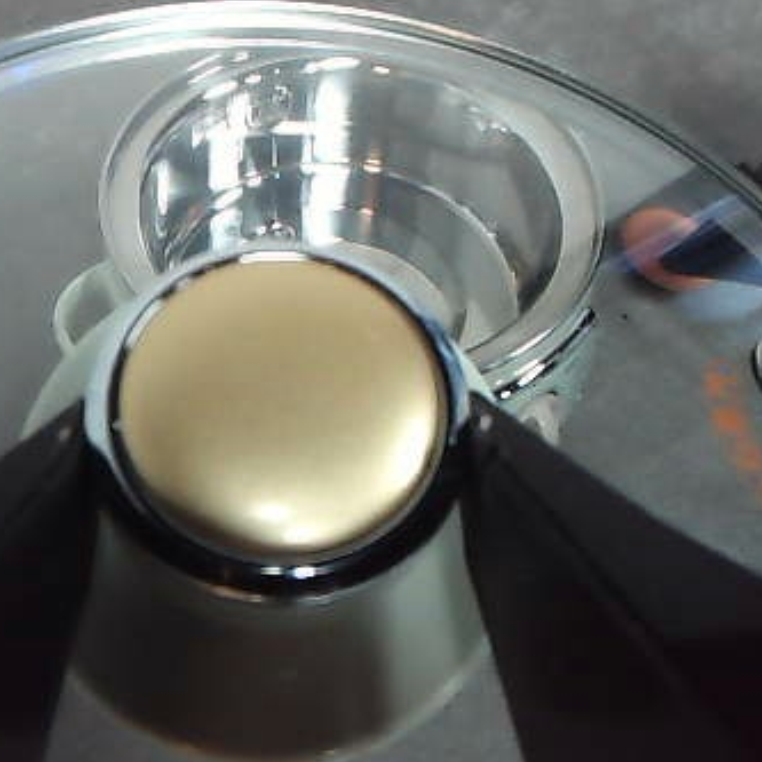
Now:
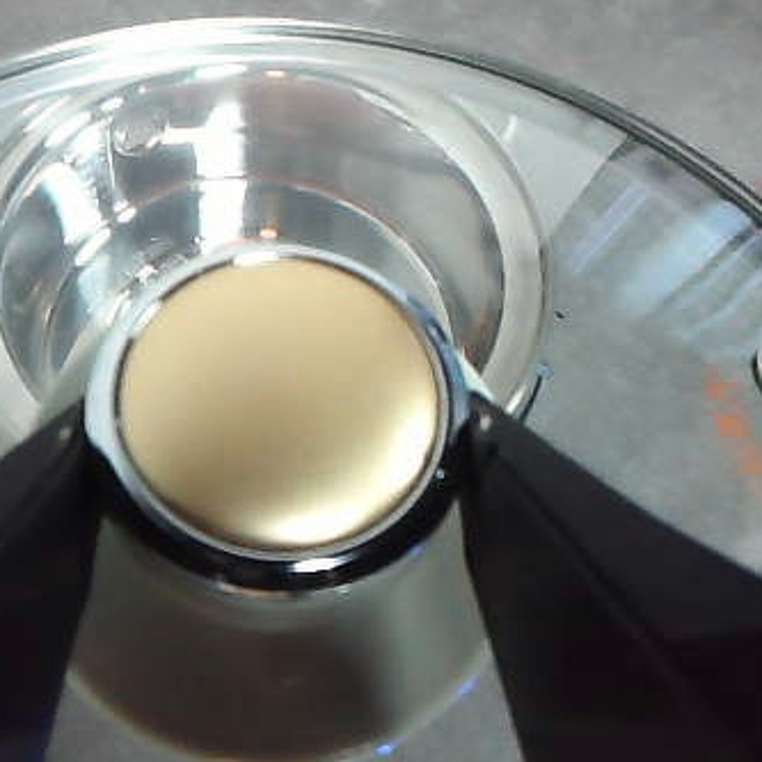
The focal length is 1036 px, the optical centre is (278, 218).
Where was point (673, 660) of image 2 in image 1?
on the gripper
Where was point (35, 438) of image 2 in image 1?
on the gripper
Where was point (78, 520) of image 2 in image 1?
on the gripper
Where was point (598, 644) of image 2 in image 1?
on the gripper
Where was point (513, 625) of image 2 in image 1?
on the gripper
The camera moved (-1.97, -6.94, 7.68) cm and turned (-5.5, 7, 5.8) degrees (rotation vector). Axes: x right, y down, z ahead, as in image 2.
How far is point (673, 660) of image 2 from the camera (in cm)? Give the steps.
In image 1: it moves with the camera, so can't triangulate
Depth by eye ≈ 7.4 cm
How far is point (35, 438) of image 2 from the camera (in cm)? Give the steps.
In image 1: it moves with the camera, so can't triangulate
Depth by eye ≈ 11.6 cm
